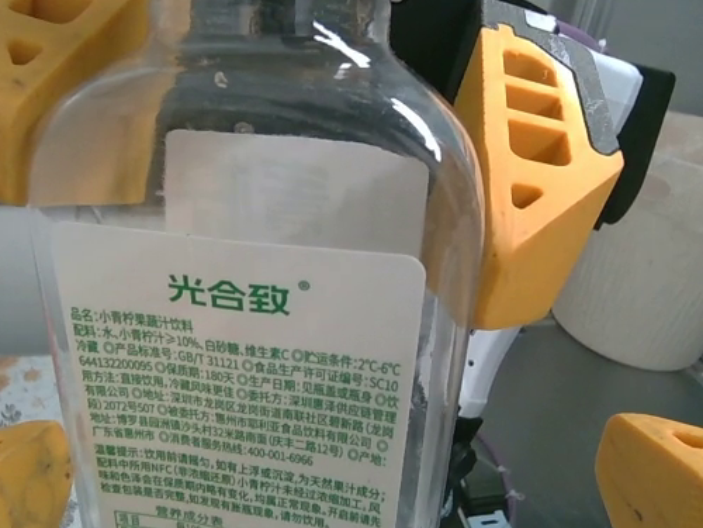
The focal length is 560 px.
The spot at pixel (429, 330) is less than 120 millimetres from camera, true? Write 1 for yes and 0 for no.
1
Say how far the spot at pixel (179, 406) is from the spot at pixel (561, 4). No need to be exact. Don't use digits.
seven hundred ninety-six millimetres
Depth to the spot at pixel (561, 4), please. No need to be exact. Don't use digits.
seven hundred twenty-three millimetres
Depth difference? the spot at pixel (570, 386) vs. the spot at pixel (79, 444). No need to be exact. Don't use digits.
six hundred sixty-three millimetres
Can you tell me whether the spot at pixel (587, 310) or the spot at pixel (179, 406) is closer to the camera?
the spot at pixel (179, 406)
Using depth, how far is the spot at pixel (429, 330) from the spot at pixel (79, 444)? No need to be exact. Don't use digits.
fifty-eight millimetres
